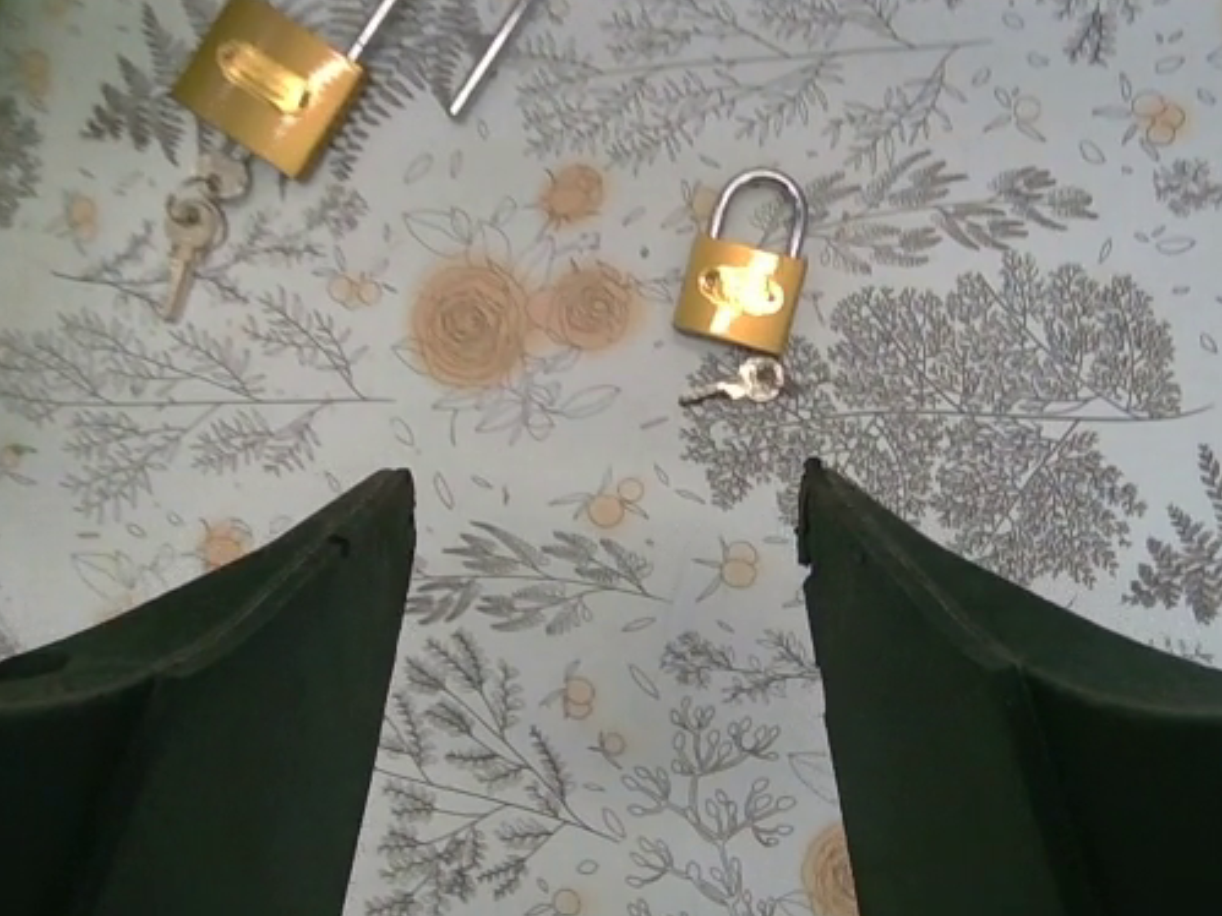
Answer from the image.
Q: If a vertical line swept across the image from left to right, which would it hit last: the brass padlock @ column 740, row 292 or the key @ column 197, row 221?
A: The brass padlock.
Q: In this frame rotated by 180 degrees, is the key @ column 197, row 221 to the left or right of the brass padlock?
A: Right.
